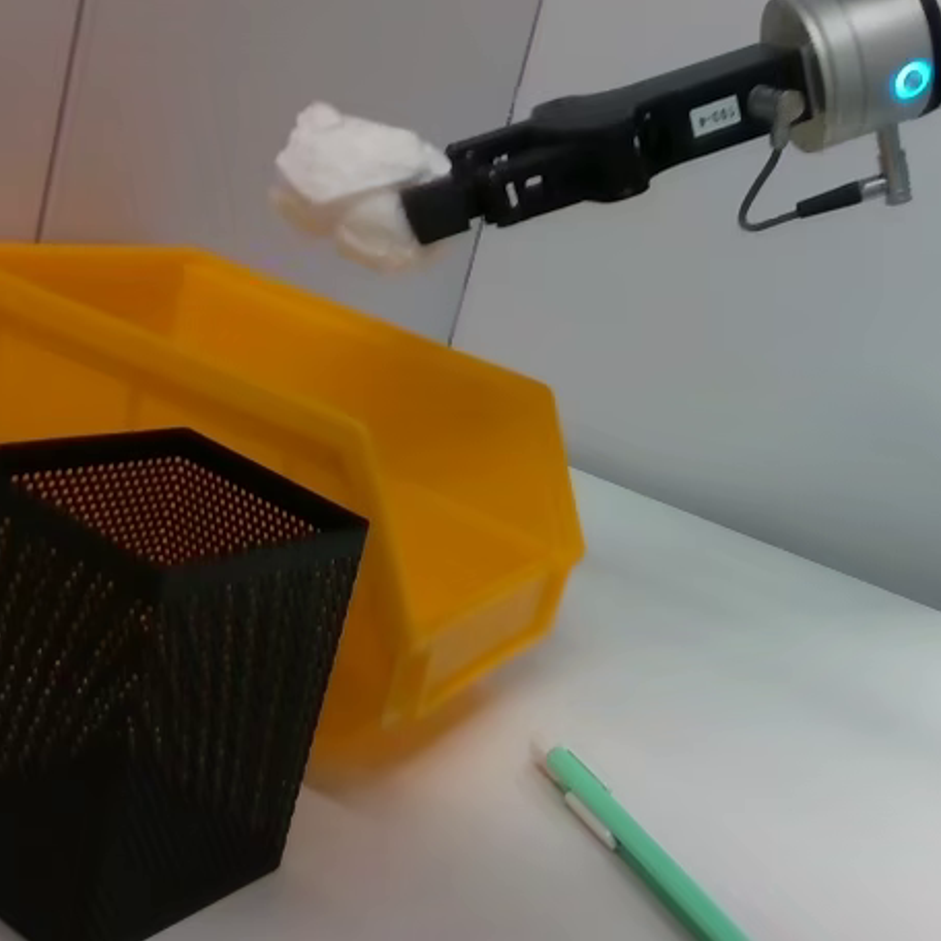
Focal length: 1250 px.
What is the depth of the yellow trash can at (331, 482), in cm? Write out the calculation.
Real size ≈ 23.5 cm
Opposite edges: (104, 245), (502, 661)
Size in the image = sqrt((502 - 104)^2 + (661 - 245)^2) = 576 px
Depth = focal length * real size / size in the image = 1250 * 23.5 / 576 = 51.0 cm
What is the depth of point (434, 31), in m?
0.73
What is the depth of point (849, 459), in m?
0.85
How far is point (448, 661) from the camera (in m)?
0.43
